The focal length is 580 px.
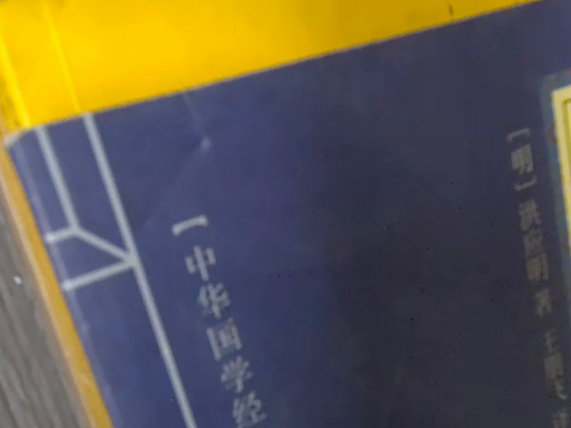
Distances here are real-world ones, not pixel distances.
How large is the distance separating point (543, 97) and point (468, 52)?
0.020 m

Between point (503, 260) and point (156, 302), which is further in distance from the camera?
point (503, 260)

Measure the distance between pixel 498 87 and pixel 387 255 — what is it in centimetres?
3.6

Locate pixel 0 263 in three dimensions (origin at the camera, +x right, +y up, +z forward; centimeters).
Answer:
(-6.0, -1.1, 12.7)

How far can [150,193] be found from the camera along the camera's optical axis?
78 millimetres

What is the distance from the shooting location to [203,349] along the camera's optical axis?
78 mm

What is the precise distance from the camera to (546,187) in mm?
110

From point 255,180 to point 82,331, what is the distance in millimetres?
30

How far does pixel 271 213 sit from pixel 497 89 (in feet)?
0.160

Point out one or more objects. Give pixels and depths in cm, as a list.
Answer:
- yellow book (241, 21): 10.1 cm
- shelved navy book (376, 361): 9.0 cm

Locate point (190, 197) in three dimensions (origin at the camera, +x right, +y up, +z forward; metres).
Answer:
(-0.013, 0.001, 0.080)

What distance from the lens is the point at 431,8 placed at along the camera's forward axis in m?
0.121

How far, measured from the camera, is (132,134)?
78 millimetres

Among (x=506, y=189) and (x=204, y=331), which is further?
(x=506, y=189)

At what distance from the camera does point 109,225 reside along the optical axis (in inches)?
2.99

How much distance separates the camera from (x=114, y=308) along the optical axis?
0.075 metres

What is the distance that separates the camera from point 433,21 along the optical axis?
0.398ft
